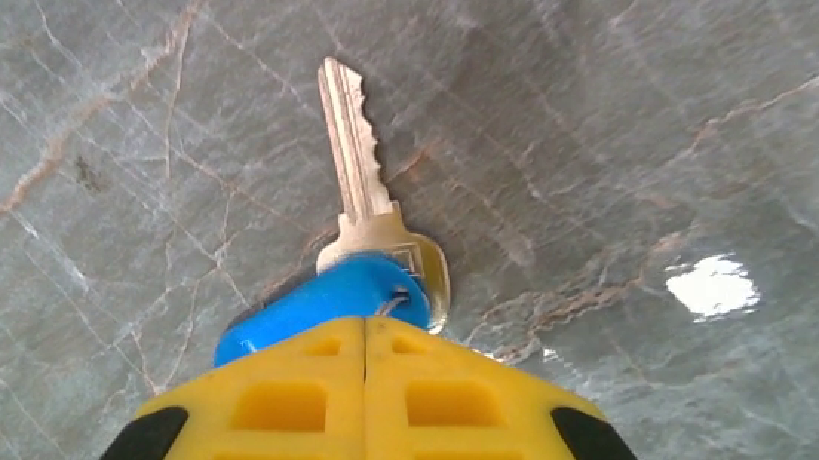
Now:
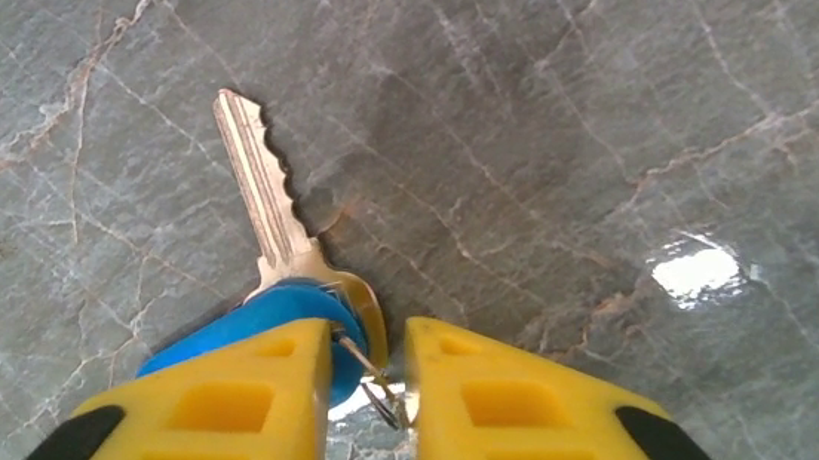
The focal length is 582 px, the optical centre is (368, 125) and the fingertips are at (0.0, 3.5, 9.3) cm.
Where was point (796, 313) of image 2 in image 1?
out of view
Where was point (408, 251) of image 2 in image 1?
[482, 190]
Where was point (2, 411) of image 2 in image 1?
[87, 334]
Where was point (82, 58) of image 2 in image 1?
[185, 6]
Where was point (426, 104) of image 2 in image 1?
[507, 55]
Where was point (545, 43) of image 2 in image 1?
[619, 2]
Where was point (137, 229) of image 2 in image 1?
[227, 165]
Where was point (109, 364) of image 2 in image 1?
[191, 292]
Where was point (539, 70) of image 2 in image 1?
[612, 26]
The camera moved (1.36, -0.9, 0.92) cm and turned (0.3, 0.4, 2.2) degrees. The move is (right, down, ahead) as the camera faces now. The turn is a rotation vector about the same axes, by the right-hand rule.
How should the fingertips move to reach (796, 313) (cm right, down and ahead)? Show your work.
In image 1: out of view, so can't triangulate
Depth by eye ~ 8.4 cm
Right of the camera = (x - centre x) * depth / focal length = (796 - 368) * 8.4 / 582 = 6.2 cm
Down from the camera = (y - centre y) * depth / focal length = (313 - 125) * 8.4 / 582 = 2.7 cm
From the fingertips = (right, down, depth) - fingertips = (6.2, 2.7, 8.4) - (0.0, 3.5, 9.3) = (6.2, -0.8, -0.9) cm
Is that point where the fingertips would close? no
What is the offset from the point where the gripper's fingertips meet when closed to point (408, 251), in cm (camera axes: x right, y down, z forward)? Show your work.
In image 1: (482, 190)
Lens distortion: small
Corrected for the turn = (482, 190) rotated by (-0.3, -0.4, -2.2) degrees = (480, 189)
Disparity in x = 480 - 408 = 72 px
Pixels from centre = 480 - 368 = 112 px
Depth = (focal length * move right - pixels from centre * move ahead) / disparity = (582 * 1.36 - 112 * 0.92) / 72 = (791.52 - 103.04) / 72 = 688.48 / 72 = 9.6 cm
Right of the camera = (x - centre x) * depth / focal length = (408 - 368) * 9.6 / 582 = 0.7 cm
Down from the camera = (y - centre y) * depth / focal length = (251 - 125) * 9.6 / 582 = 2.1 cm
From the fingertips = (right, down, depth) - fingertips = (0.7, 2.1, 9.6) - (0.0, 3.5, 9.3) = (0.7, -1.4, 0.3) cm
Is that point where the fingertips would close? maybe
